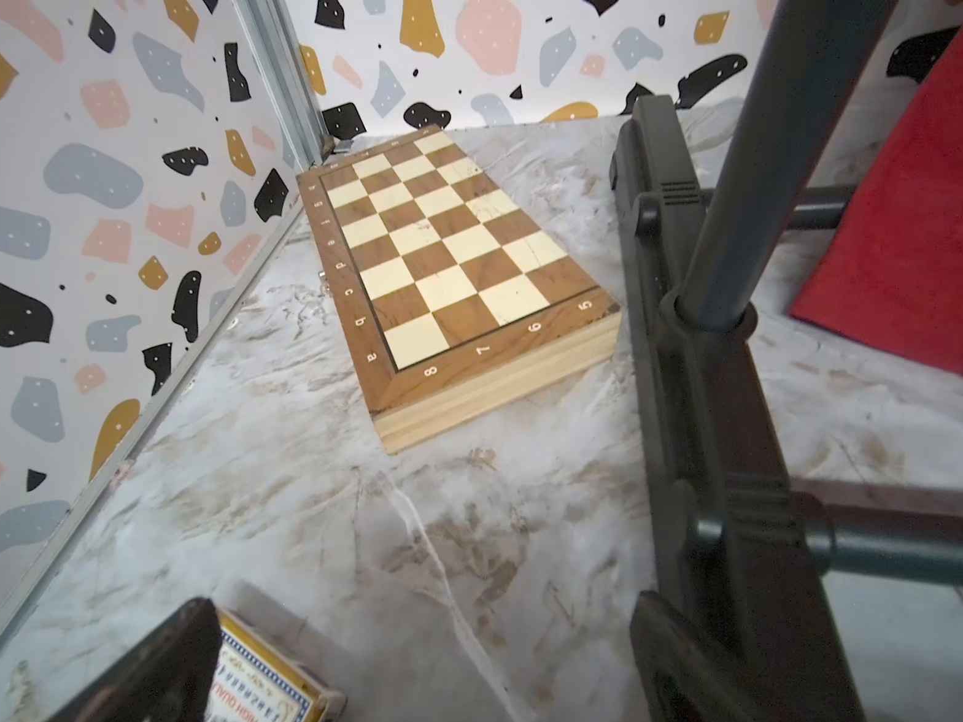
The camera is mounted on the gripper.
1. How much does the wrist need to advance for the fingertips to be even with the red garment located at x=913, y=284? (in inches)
4.6 in
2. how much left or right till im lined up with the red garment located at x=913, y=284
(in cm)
21.4 cm to the right
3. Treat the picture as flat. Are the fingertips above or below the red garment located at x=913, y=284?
below
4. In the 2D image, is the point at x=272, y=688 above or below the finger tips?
below
